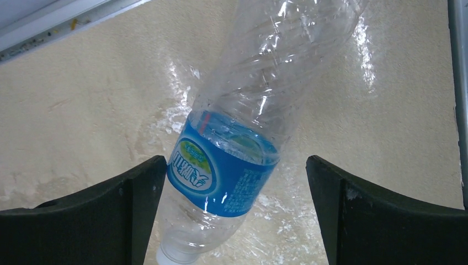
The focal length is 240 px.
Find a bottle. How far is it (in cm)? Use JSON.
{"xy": [290, 33], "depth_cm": 15.5}
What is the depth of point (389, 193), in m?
0.089
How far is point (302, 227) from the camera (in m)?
0.200
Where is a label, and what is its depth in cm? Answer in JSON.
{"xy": [219, 180], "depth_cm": 12.3}
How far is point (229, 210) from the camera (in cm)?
13.0
